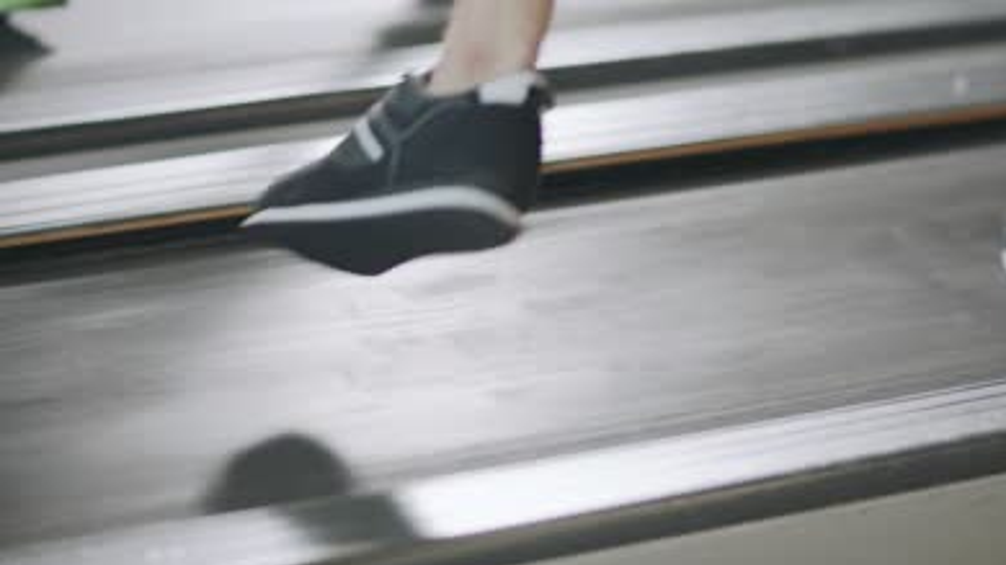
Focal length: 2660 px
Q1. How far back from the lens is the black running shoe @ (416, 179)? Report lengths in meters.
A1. 2.20

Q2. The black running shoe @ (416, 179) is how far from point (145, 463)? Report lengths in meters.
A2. 0.32

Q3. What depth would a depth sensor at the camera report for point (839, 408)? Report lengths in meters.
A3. 2.20

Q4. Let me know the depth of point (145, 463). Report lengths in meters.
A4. 2.11

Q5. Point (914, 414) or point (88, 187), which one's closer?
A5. point (914, 414)

